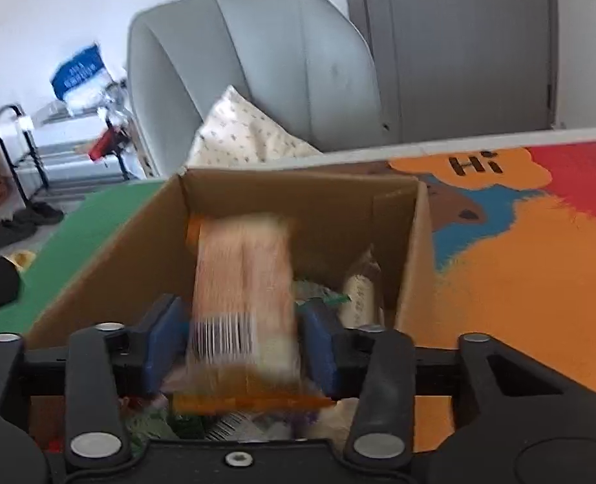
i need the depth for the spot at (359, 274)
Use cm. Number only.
25.0

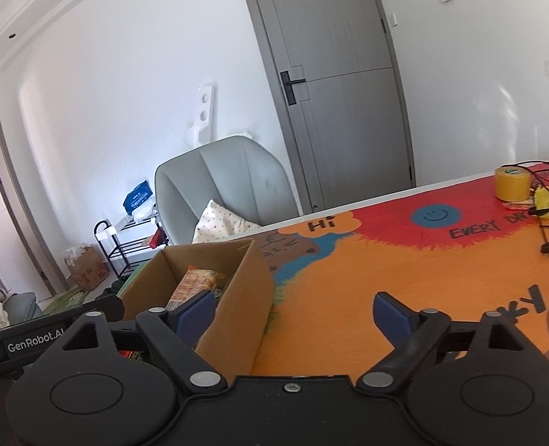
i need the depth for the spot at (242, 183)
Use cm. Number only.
101.7

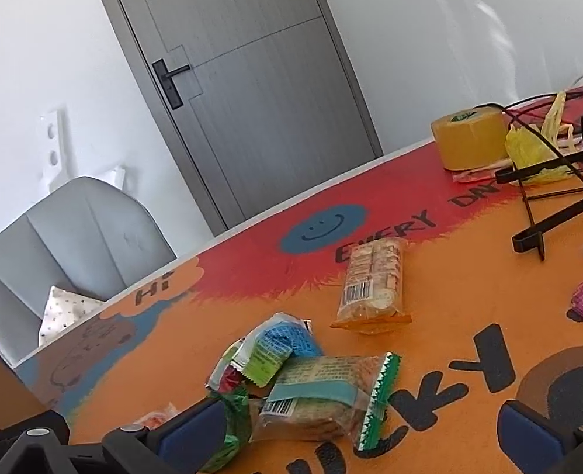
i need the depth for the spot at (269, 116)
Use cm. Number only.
184.3

